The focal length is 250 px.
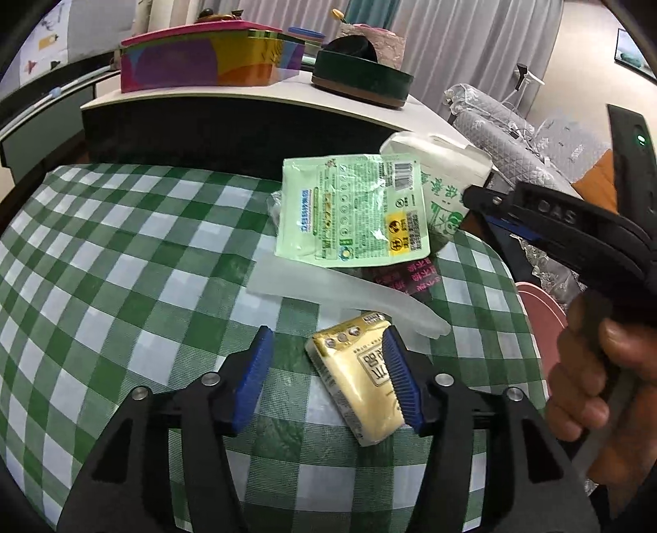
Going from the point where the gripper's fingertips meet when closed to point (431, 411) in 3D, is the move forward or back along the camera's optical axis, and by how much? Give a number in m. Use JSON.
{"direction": "back", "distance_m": 0.067}

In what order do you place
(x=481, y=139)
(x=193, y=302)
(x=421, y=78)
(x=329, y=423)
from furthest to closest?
1. (x=421, y=78)
2. (x=481, y=139)
3. (x=193, y=302)
4. (x=329, y=423)

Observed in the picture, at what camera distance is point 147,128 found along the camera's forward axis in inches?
8.59

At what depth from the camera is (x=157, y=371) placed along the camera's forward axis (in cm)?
12.2

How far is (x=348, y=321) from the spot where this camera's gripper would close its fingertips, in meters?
0.026

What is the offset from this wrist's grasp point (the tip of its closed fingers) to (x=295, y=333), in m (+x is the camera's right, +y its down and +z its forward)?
(-0.022, 0.010, 0.035)

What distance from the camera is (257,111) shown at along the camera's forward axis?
21.5cm

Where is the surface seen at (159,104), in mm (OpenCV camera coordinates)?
(-197, -189, 198)

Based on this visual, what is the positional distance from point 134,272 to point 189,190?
11.4 cm

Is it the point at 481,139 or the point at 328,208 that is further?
the point at 481,139

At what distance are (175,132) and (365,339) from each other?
29.8cm

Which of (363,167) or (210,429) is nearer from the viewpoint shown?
(210,429)

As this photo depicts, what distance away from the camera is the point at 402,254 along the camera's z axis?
17.4 centimetres

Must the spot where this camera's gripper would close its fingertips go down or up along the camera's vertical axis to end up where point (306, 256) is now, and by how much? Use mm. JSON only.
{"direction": "up", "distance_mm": 43}

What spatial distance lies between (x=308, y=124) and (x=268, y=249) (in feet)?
0.438

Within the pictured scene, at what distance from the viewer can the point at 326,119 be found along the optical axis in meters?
0.220

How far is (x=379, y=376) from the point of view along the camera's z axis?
0.428 ft

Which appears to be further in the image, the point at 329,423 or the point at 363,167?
the point at 363,167

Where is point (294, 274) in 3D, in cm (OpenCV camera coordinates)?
(-2.6, 0.5, 18.7)

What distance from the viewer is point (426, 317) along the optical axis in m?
0.173

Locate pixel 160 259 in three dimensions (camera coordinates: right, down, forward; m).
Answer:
(-0.139, -0.007, 0.176)

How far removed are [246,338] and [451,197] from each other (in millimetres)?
177

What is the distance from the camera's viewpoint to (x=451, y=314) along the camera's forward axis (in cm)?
20.8

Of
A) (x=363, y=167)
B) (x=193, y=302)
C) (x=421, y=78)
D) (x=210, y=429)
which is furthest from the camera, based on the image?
(x=421, y=78)

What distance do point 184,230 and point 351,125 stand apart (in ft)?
0.619

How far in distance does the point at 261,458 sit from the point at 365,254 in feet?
0.504

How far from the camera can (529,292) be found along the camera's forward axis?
33.9 cm
